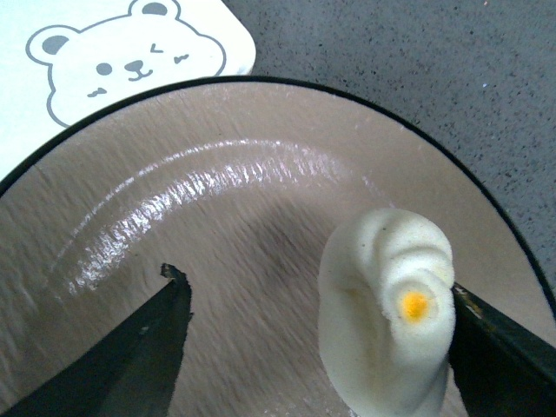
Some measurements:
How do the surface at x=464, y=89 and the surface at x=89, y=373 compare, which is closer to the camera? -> surface at x=89, y=373
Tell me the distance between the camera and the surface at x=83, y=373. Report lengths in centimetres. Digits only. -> 6.3
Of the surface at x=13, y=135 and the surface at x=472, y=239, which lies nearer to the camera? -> surface at x=472, y=239
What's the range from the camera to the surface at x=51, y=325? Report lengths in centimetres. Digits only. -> 12.2
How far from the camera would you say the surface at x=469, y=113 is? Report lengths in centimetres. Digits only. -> 22.8
